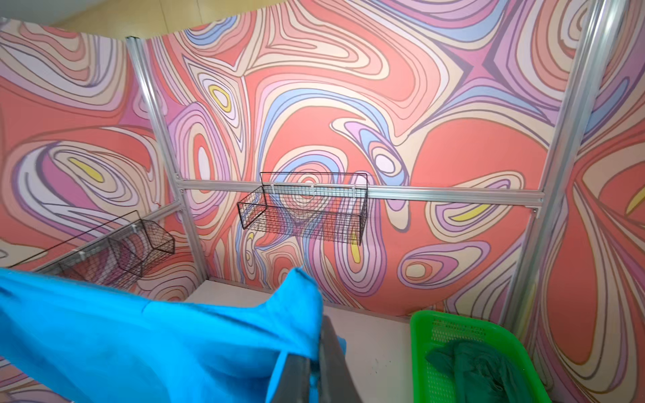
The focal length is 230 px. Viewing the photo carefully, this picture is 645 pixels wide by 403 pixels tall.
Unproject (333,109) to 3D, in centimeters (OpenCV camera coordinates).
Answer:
(7.2, -25.7, 67.2)

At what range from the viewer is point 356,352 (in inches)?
27.89

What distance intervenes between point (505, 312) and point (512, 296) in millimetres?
68

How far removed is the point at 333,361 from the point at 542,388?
0.74 m

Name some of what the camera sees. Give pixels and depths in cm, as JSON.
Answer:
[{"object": "green basket", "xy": [454, 323], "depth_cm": 66.8}, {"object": "dark green t-shirt", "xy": [478, 370], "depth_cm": 56.0}]

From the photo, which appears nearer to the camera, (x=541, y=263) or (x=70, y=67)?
(x=541, y=263)

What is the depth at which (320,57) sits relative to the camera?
63.6 cm

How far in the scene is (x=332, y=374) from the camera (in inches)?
2.50

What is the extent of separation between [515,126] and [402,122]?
249mm

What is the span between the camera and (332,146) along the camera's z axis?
71.1 centimetres

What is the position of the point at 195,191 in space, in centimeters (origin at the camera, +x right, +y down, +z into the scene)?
(-49.3, -4.1, 97.9)

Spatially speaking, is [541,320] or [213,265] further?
[213,265]

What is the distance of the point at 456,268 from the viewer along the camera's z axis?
0.70 m

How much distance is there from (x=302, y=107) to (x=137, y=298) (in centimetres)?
66.6

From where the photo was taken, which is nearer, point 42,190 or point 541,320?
point 541,320

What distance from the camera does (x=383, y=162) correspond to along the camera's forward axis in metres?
0.67

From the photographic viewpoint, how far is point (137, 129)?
2.714 ft

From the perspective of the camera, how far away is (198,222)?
104.1cm
